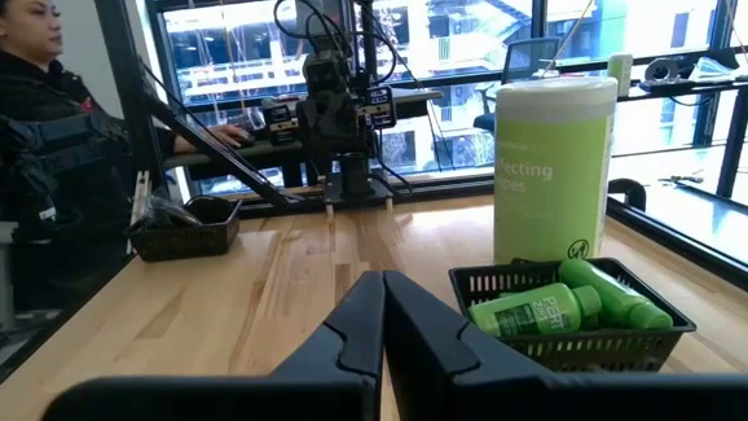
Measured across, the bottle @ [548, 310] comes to 1.3 inches.
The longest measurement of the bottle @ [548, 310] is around 3.8 inches.
